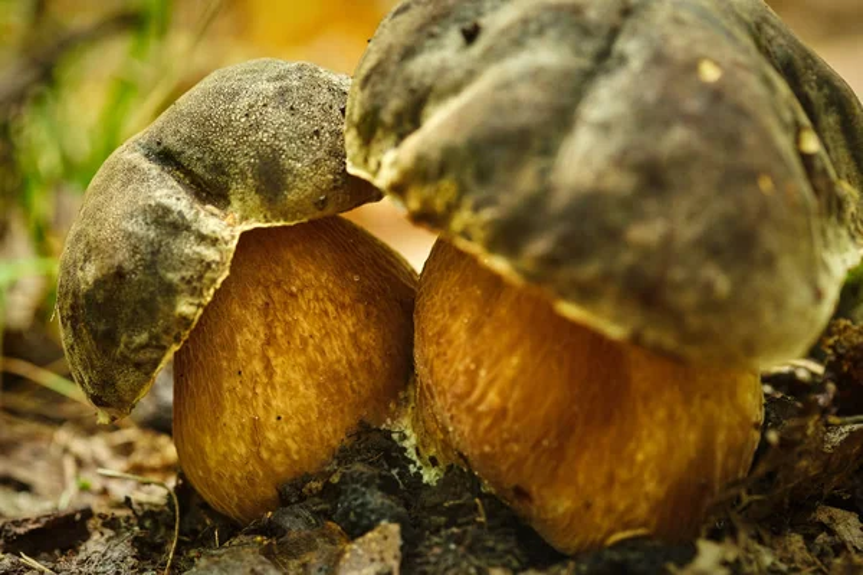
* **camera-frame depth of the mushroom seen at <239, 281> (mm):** 224
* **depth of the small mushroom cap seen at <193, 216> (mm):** 203
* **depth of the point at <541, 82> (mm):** 175
